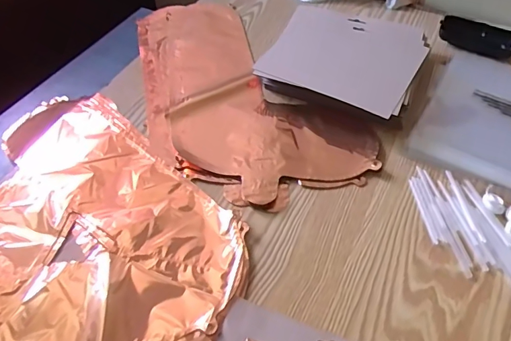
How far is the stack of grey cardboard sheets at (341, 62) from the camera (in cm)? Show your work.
Endpoints: (281, 34), (414, 77)
Actual size: about 19.6 cm
Apparent size = sqrt((414 - 281)^2 + (77 - 34)^2) = 140 px
Focal length: about 440 px
Depth = focal length * actual size / apparent size = 440 * 19.6 / 140 = 61.6 cm
